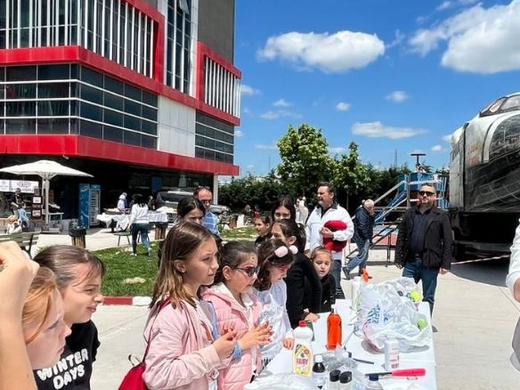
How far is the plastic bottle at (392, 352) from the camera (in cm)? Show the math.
Endpoints: (391, 337), (391, 372)
True size ≈ 20.3 cm
Apparent size = 372 - 337 = 35 px
Focal length ≈ 530 px
Depth = focal length · true size / apparent size = 530 · 20.3 / 35 = 307.4 cm
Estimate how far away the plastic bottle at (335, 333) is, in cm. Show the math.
Endpoints: (334, 311), (333, 351)
True size ≈ 25.7 cm
Apparent size = √((334 - 333)² + (351 - 311)²) = 40 px
Depth = focal length · true size / apparent size = 530 · 25.7 / 40 = 340.5 cm
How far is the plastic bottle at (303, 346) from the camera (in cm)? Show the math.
Endpoints: (303, 323), (303, 376)
True size ≈ 29.0 cm
Apparent size = 376 - 323 = 53 px
Depth = focal length · true size / apparent size = 530 · 29.0 / 53 = 290.0 cm
